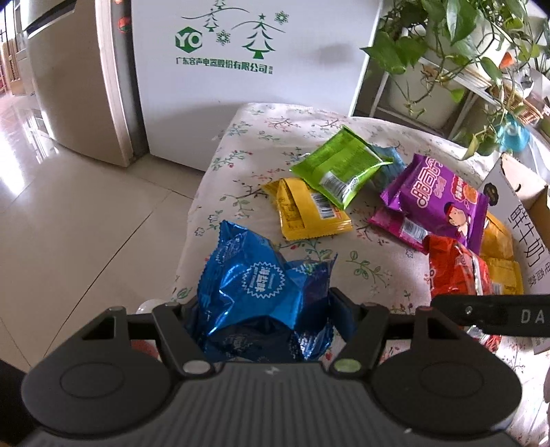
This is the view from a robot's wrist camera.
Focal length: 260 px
> From this vantage point, how far off is the floral-cloth table near (309,131), in inches? Just the number.
14.4
> Find the distance between the spot at pixel (449,68) and the camera. Answer in inches. Just the number.
11.6
> Where along the depth axis is the crumpled blue foil snack bag near (254,285), counting from the camera, in inches? Just the number.
4.4
> the depth at the spot at pixel (383,326), in inches? Just the number.
3.1
> Which is at less depth: the spot at pixel (152,41) or the spot at pixel (368,216)?
spot at pixel (368,216)
